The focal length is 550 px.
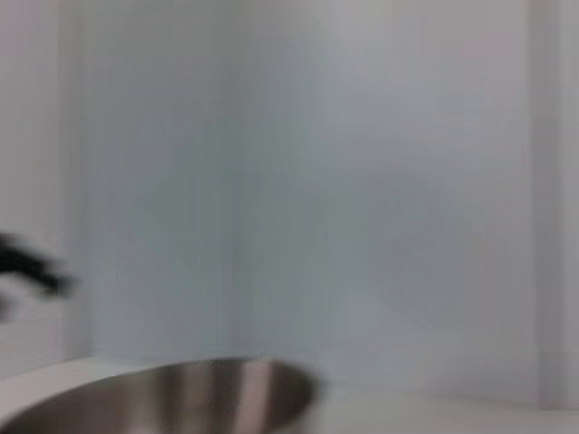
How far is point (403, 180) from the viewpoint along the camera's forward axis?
0.622 m

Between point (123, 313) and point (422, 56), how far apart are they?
0.704 meters

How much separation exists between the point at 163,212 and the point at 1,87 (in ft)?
1.062

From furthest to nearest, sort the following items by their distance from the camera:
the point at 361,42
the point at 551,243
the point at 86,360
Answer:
1. the point at 86,360
2. the point at 361,42
3. the point at 551,243

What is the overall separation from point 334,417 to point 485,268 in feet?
0.726

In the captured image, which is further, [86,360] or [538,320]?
[86,360]

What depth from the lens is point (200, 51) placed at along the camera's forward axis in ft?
2.684

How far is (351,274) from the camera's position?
68.2 cm

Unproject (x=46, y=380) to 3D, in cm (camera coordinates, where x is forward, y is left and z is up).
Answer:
(87.0, 39.2, -25.5)

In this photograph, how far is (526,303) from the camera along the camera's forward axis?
1.795 feet

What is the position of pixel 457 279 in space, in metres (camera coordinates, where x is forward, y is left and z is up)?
(0.590, -0.173, -0.066)

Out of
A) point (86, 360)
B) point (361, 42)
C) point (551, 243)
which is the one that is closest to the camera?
point (551, 243)

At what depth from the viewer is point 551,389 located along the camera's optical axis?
541 mm

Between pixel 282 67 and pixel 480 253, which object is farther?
pixel 282 67

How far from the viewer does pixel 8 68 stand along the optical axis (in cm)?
89.8

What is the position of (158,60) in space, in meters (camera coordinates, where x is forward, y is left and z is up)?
(0.878, 0.218, 0.252)

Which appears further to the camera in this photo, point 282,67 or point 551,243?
point 282,67

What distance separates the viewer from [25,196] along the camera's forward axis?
924 mm

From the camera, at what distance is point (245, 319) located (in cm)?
81.8

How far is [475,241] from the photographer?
57.3 centimetres

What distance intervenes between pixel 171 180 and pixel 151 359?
31.0 cm

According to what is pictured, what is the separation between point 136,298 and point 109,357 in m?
0.113

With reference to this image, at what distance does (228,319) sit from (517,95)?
52.2cm
